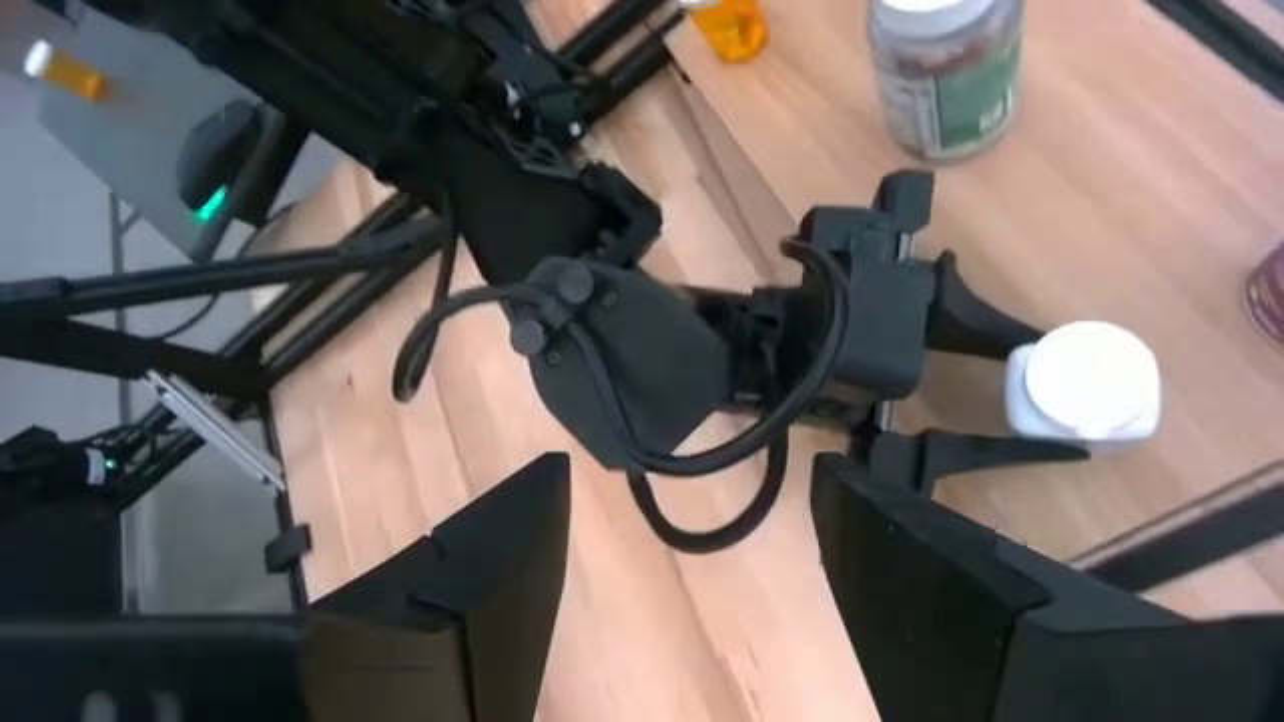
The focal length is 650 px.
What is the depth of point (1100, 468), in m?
0.285
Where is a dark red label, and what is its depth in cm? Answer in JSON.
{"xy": [1268, 277], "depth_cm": 26.6}
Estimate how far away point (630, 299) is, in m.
0.209
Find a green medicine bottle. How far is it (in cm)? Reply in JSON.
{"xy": [943, 41], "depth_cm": 25.9}
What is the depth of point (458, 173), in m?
0.250
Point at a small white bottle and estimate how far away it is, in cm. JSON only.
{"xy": [1086, 394], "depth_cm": 24.2}
